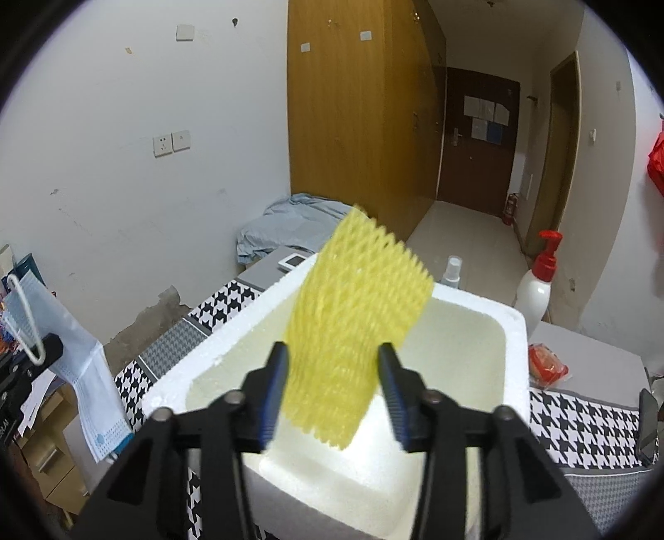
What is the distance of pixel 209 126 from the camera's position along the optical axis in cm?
87.3

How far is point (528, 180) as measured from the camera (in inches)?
87.28

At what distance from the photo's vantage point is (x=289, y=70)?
3.524 feet

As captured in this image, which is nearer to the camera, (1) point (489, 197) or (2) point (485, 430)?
(2) point (485, 430)

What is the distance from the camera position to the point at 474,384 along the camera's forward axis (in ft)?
0.47

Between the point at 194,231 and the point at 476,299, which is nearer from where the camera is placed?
the point at 476,299

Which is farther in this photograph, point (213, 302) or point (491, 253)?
point (491, 253)

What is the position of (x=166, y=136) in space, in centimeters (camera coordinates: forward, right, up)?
(72.1, -65.6, 57.8)

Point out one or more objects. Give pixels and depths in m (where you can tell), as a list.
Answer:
- small spray bottle (450, 270): 0.275 m
- mask (83, 374)
- red packet (547, 366)
- yellow foam fruit net (356, 315)

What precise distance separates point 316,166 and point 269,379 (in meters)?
1.47

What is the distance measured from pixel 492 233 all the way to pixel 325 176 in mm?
2253

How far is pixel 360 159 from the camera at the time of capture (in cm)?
122.0

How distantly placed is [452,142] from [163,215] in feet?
11.48

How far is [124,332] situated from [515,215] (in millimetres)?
3992

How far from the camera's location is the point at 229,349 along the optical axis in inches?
5.01

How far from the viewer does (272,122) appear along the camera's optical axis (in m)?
1.18

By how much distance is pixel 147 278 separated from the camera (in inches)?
34.14

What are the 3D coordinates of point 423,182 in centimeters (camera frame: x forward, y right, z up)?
(233.1, 93.0, 101.4)
